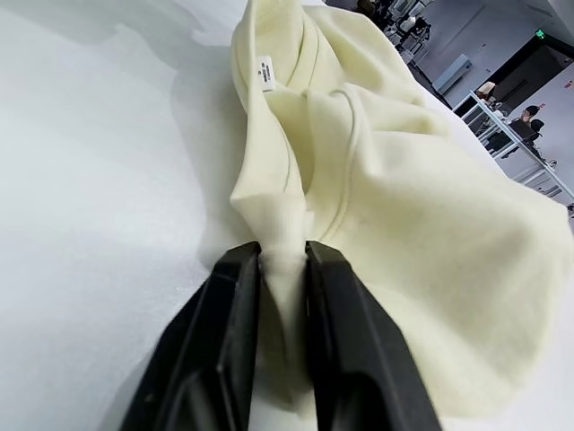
depth from camera for point [225, 253]
Roughly is fine.

Approx. 84 millimeters

More than 400 millimeters between the camera and point [339, 26]?

No

Find a small white label. Give the pixel, then the depth in millimetres. Answer "NOT_FOUND" if you can't see it.

[265, 73], 139 millimeters

